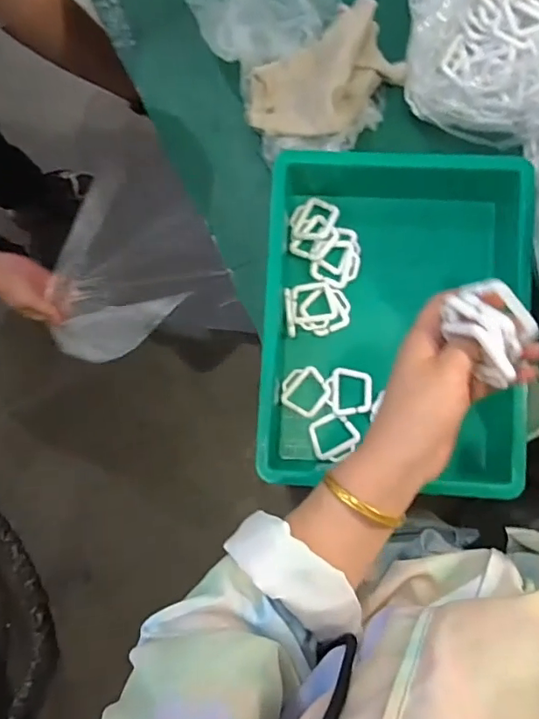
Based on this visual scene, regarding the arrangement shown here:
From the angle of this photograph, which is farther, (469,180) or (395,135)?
(395,135)

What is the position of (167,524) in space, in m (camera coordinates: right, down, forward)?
(-0.282, 0.460, 1.480)

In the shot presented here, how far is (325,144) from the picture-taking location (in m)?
0.599

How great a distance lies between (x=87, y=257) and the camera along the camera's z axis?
857 millimetres

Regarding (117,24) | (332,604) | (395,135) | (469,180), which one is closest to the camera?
(332,604)

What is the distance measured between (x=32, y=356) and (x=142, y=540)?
1.910 ft

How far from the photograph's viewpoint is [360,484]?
1.116ft

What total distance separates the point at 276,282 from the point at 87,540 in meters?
1.194

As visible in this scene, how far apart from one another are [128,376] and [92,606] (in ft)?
2.066

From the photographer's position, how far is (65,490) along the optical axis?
1.477m

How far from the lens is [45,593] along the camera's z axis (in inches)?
55.55

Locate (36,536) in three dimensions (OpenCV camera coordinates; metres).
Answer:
(-0.625, 0.478, 1.443)

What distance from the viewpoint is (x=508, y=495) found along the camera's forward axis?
20.36 inches

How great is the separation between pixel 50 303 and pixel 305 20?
1.692 feet

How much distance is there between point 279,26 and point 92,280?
0.434 m

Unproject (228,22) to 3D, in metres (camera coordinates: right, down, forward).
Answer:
(-0.046, -0.392, 0.640)

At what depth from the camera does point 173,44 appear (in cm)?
68.9

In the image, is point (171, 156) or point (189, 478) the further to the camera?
point (189, 478)

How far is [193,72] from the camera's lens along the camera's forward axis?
67.6 centimetres

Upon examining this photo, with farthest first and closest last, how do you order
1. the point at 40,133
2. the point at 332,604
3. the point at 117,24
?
1. the point at 40,133
2. the point at 117,24
3. the point at 332,604

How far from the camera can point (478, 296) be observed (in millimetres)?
339

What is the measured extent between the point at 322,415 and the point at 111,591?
1134 mm

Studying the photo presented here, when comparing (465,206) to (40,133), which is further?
(40,133)
